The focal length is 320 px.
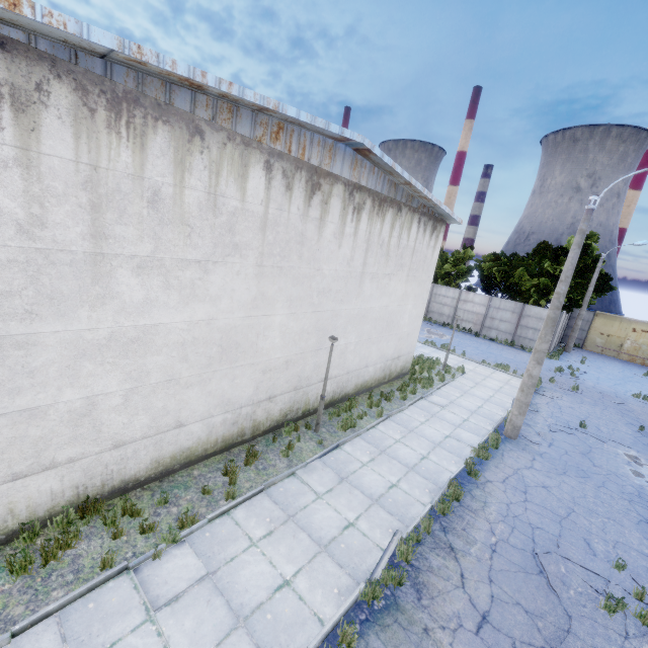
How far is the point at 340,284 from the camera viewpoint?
1082cm

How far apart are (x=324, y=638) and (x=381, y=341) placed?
400 inches

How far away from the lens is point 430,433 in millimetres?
11930

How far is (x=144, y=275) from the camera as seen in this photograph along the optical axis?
6234 millimetres

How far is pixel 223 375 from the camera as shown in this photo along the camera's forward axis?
8312 millimetres

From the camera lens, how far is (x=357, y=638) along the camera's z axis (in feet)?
17.5

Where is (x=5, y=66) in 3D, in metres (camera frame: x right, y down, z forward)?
(-4.17, -3.38, 4.25)

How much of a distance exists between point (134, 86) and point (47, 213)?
2483 mm

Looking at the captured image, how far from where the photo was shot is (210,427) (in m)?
8.48

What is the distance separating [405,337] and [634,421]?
1241 centimetres

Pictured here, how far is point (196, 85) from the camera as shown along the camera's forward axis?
18.5ft

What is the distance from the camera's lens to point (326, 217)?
9422 millimetres

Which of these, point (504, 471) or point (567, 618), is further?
point (504, 471)

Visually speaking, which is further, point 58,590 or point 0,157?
point 58,590

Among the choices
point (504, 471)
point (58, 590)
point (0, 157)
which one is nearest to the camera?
point (0, 157)

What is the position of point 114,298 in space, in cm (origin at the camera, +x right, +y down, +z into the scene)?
(-385, -48, 597)

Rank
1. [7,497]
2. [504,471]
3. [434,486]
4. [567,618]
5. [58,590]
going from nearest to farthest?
[58,590] → [7,497] → [567,618] → [434,486] → [504,471]

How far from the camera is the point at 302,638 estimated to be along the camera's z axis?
520cm

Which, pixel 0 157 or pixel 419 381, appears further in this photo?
pixel 419 381

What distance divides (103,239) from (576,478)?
48.4 feet

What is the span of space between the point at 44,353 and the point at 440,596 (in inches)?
332

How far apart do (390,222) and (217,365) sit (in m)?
7.99

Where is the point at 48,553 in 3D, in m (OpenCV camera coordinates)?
(-4.81, 4.00, 5.64)
